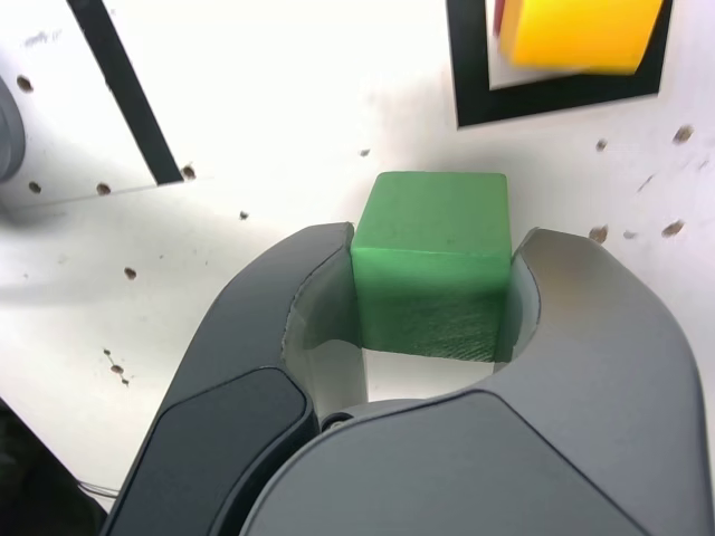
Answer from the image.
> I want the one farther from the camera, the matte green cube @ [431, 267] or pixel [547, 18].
Pixel [547, 18] sits farther back.
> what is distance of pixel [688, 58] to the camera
Somewhere near 20.4 centimeters.
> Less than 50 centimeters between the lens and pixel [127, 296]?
yes
